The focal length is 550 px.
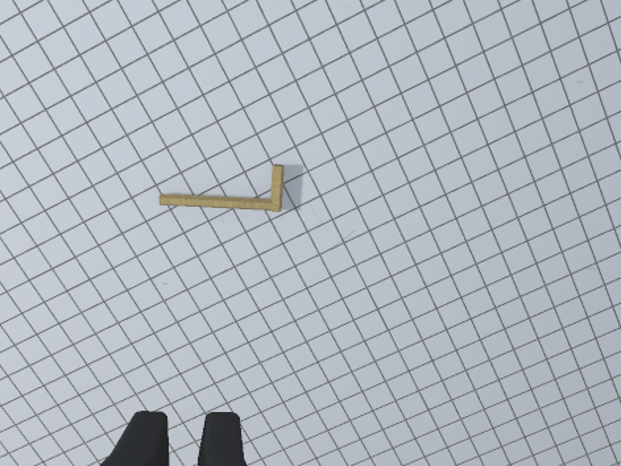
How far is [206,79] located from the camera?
327 mm

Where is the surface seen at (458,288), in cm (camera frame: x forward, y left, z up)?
(38.4, -9.9, -3.7)

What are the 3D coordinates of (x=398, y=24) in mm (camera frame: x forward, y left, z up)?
(325, -52, 124)

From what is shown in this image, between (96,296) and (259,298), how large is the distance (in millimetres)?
109

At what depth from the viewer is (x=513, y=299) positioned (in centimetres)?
39.0

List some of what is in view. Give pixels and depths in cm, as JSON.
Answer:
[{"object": "hex key", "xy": [234, 202], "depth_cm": 34.6}]

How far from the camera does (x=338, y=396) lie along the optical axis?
0.405 metres

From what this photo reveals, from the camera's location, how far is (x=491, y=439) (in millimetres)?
426

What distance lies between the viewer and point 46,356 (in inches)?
14.89

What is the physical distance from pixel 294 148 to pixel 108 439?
25.2cm

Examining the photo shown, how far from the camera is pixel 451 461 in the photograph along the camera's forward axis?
1.410ft

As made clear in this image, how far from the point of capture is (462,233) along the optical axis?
1.218ft

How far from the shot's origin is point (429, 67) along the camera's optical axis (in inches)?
13.19

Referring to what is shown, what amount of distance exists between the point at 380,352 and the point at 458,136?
0.157 meters
